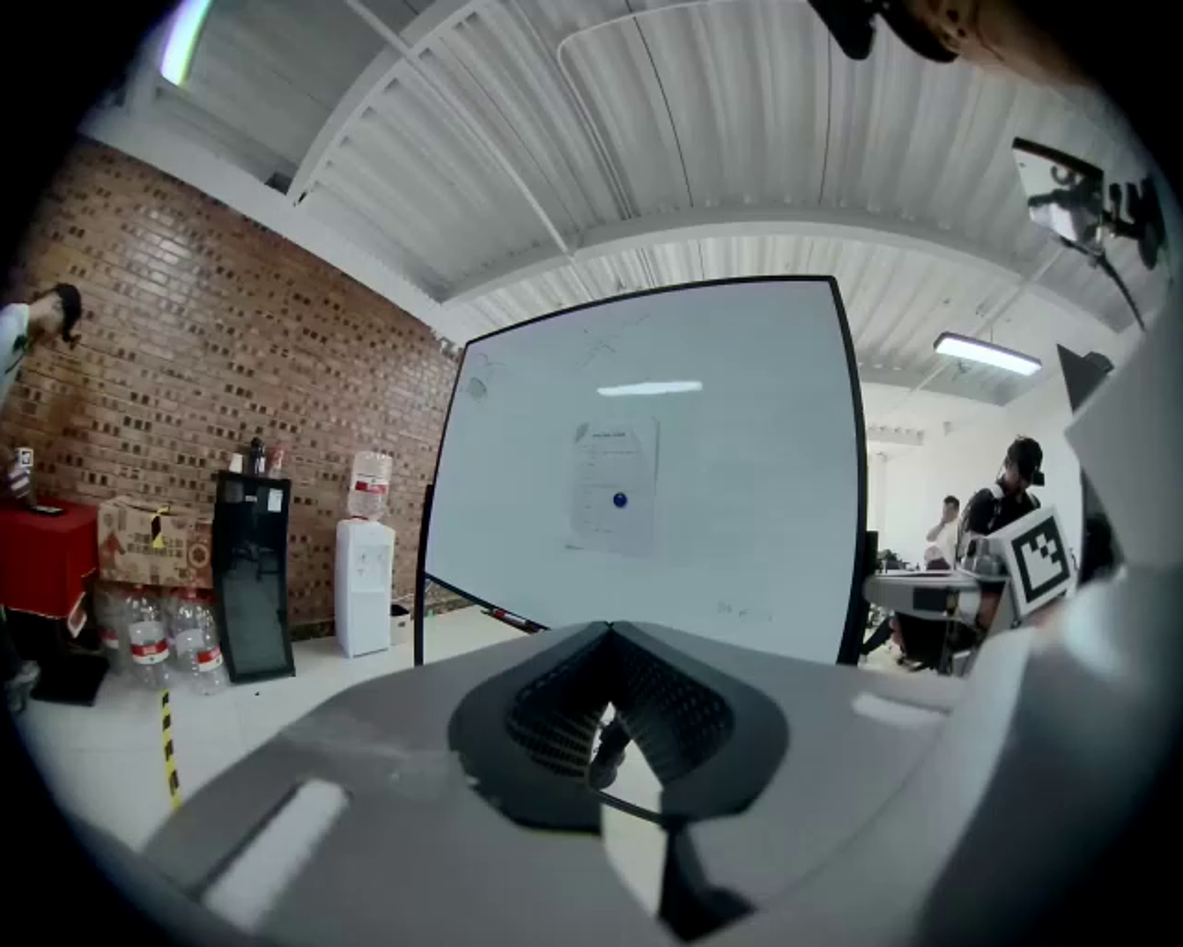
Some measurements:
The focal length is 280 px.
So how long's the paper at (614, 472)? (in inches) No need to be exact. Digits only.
11
